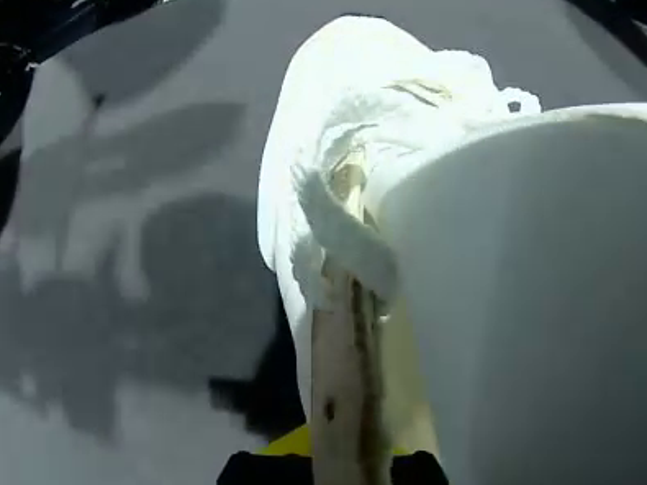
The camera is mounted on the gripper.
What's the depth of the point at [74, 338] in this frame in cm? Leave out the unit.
17.7
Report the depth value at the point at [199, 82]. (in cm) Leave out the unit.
21.2
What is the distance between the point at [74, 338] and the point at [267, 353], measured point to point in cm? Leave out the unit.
13.7
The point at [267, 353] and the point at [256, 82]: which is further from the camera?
point at [256, 82]
